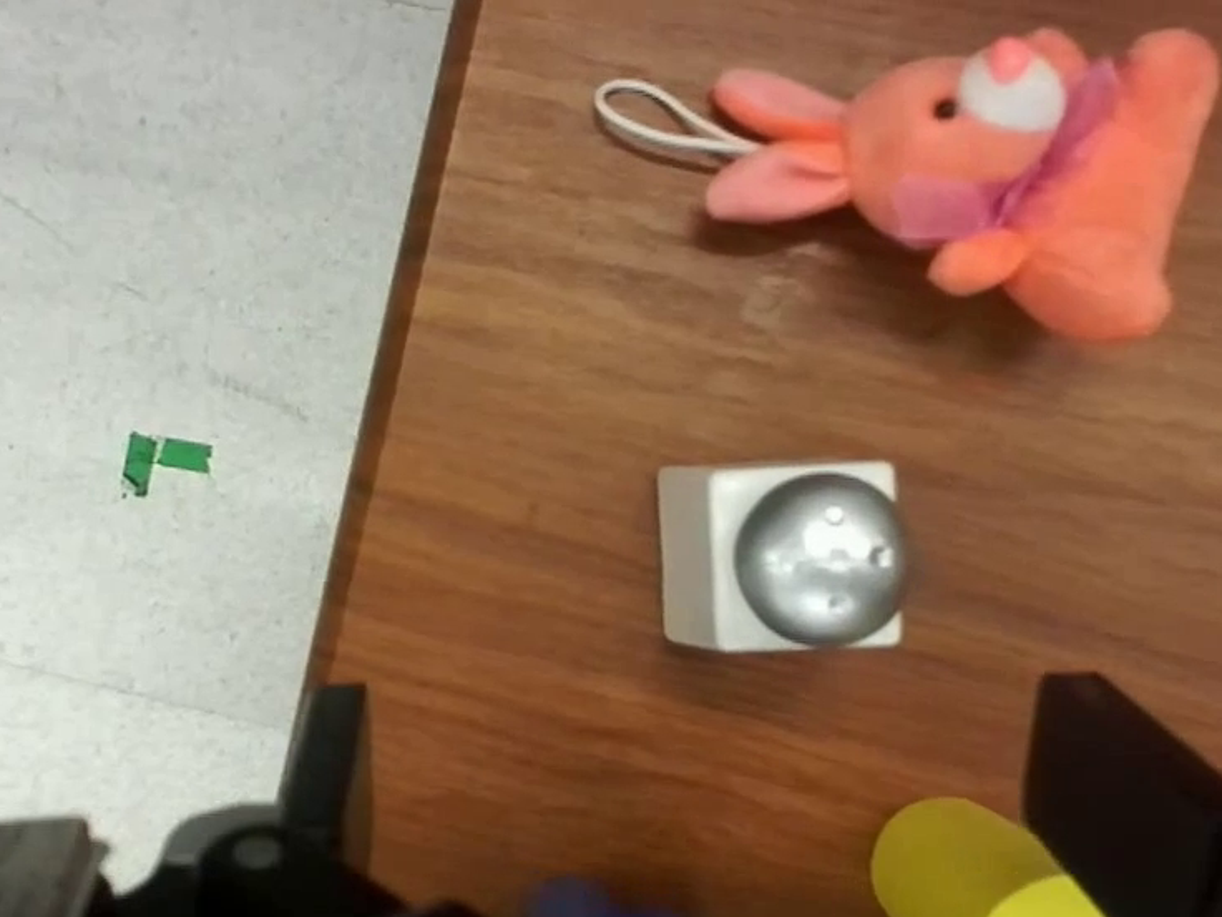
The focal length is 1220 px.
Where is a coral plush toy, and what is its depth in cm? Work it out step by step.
Position in the image: (987, 155)
Edges: (711, 184), (1189, 184)
Size in pixels = 1189 - 711 = 478 px
Physical size ≈ 8.4 cm
Depth = focal length · physical size / size in pixels = 1220 · 8.4 / 478 = 21.4 cm
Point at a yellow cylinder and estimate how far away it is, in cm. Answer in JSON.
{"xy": [992, 902], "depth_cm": 19.0}
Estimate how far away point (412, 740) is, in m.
0.26
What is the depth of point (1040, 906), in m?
0.19
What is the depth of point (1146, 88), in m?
0.21
